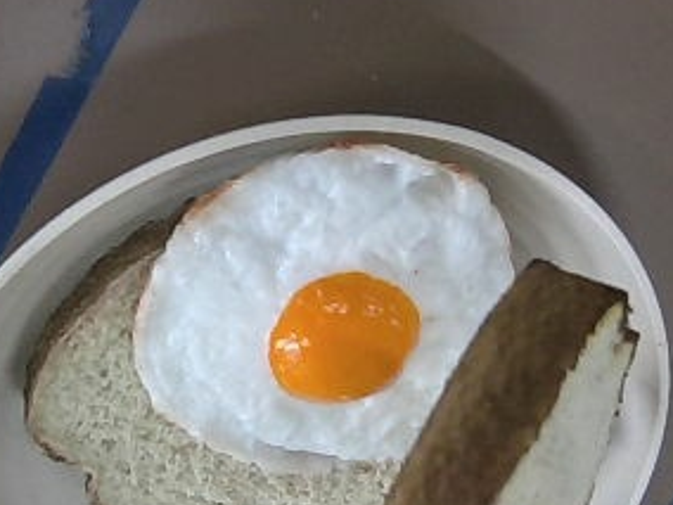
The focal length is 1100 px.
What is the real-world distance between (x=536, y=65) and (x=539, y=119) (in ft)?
0.047

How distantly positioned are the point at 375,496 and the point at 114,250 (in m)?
0.100

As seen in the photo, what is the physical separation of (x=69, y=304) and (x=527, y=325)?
0.385 ft

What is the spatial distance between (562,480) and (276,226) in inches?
3.66

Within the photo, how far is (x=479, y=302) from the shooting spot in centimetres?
26.5

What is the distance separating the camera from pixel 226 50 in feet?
0.821

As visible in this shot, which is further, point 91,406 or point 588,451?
point 91,406

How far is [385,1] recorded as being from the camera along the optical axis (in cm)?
25.5

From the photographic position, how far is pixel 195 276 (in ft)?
0.807

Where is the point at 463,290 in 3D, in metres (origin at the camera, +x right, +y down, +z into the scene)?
(0.030, 0.009, 0.262)

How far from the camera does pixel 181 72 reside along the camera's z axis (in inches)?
9.83

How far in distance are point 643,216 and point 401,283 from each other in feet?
0.279

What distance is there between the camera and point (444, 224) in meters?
0.254

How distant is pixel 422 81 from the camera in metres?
0.267

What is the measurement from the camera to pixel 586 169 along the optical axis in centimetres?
29.1

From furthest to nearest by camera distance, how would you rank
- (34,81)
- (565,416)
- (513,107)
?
(513,107), (34,81), (565,416)

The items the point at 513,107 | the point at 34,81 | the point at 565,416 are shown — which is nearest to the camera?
the point at 565,416

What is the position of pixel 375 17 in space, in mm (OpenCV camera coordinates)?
(9, -54, 256)

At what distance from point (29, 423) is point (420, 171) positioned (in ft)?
0.356

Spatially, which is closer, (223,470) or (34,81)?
(34,81)

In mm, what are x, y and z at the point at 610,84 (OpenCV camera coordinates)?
(69, -42, 281)

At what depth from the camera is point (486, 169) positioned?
0.259 metres

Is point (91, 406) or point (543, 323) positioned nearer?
point (543, 323)
